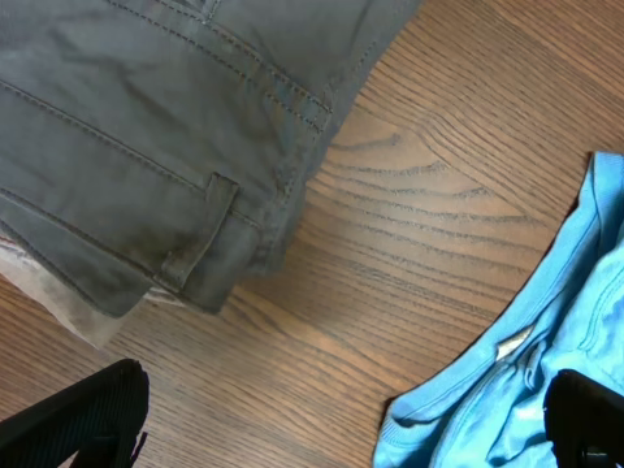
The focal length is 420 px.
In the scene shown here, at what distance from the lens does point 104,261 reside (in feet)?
0.576

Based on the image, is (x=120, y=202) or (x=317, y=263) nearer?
(x=120, y=202)

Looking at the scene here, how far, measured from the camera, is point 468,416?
0.839 ft

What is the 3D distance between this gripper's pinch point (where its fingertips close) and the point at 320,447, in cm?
19.5

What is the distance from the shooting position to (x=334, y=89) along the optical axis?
0.166 meters

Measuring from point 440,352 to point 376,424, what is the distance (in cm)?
6.0

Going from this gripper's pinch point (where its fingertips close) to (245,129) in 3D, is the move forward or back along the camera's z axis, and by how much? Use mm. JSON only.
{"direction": "forward", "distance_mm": 65}

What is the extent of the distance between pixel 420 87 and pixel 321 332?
15.4 centimetres

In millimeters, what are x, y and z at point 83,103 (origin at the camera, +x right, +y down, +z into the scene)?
(-83, -48, 162)

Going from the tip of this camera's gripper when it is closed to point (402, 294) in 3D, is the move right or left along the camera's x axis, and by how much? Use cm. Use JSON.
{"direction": "right", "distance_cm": 4.7}

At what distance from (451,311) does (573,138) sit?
129 millimetres

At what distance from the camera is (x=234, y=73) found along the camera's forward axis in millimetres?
157

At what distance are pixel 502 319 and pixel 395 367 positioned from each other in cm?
7.3

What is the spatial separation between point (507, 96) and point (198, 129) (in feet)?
0.593

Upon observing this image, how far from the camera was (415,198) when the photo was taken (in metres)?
0.245

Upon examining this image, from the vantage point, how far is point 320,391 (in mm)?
258

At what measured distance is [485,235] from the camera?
9.79 inches

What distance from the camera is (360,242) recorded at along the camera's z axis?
0.247m

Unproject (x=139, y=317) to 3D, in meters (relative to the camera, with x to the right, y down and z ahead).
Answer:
(-0.098, 0.048, 0.250)

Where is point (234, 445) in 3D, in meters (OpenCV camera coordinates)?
(-0.047, 0.129, 0.261)

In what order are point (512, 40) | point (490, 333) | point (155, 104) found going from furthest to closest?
point (490, 333)
point (512, 40)
point (155, 104)

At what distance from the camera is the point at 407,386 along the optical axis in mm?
259

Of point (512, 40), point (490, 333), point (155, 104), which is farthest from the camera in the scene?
point (490, 333)

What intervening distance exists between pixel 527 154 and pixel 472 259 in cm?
7.1

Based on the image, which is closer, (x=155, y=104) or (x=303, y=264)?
(x=155, y=104)

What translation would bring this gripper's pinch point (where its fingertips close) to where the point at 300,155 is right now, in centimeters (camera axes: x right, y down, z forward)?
(-1.2, -6.5, 7.4)

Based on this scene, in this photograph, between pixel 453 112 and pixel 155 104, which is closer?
pixel 155 104
